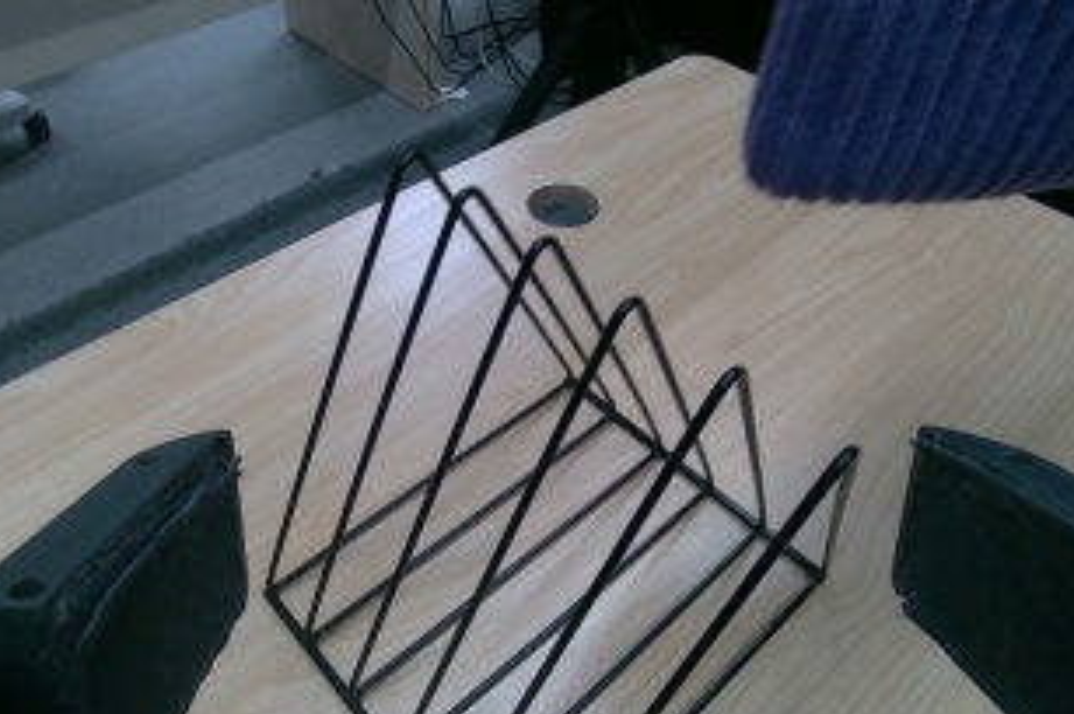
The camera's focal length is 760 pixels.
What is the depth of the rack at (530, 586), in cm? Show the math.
Real span: about 23.4 cm
Edges: (318, 410), (720, 690)
Span in pixels = sqrt((720 - 318)^2 + (690 - 410)^2) = 490 px
Distance from the camera = focal length * real span / span in pixels = 760 * 23.4 / 490 = 36.3 cm
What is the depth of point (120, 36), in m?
1.222
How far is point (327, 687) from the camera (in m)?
0.308
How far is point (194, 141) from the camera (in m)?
1.621
